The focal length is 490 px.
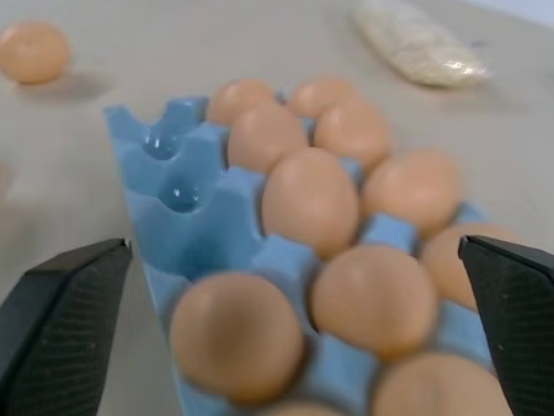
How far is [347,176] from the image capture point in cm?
21.2

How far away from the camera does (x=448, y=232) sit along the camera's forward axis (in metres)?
0.194

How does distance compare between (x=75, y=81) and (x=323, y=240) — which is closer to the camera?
(x=323, y=240)

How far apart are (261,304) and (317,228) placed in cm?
5.5

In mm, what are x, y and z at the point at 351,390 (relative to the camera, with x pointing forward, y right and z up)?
(140, 22, -53)

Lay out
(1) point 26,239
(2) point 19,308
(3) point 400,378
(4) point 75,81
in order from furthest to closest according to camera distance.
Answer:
(4) point 75,81 → (1) point 26,239 → (3) point 400,378 → (2) point 19,308

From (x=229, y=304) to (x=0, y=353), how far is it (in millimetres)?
84

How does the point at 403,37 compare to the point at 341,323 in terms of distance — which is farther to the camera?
the point at 403,37

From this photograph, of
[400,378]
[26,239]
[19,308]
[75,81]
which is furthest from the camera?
[75,81]

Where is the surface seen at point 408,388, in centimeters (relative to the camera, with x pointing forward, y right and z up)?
(13.8, 3.7, -5.2)

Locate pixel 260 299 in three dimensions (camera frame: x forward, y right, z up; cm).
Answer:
(14.3, -0.5, -2.7)

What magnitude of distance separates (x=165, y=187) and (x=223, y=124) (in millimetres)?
49

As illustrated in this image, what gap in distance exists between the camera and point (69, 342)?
70mm

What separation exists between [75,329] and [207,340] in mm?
66

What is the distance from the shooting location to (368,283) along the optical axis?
159 millimetres

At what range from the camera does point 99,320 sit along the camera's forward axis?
0.273ft

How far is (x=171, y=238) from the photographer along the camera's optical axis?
0.202m

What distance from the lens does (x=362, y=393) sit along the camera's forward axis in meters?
0.140

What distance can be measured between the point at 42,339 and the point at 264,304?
0.085 m

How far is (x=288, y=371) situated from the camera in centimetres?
13.6

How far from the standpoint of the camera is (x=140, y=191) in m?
0.220

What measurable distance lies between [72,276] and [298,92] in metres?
0.229

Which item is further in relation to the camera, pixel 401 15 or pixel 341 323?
pixel 401 15
